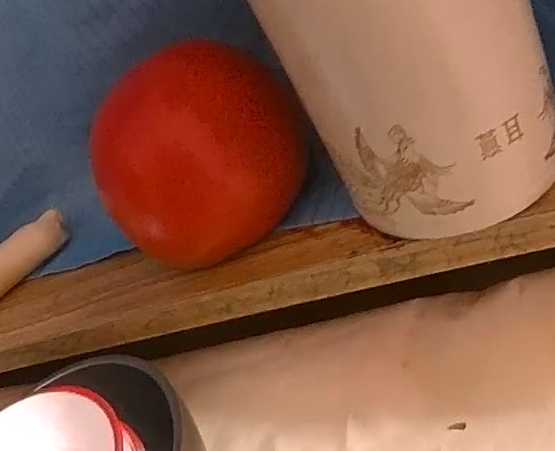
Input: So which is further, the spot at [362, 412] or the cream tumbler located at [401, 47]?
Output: The spot at [362, 412]
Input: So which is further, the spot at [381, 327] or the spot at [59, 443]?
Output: The spot at [381, 327]
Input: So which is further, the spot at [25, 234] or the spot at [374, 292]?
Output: The spot at [25, 234]
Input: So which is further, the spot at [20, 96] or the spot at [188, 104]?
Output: The spot at [20, 96]
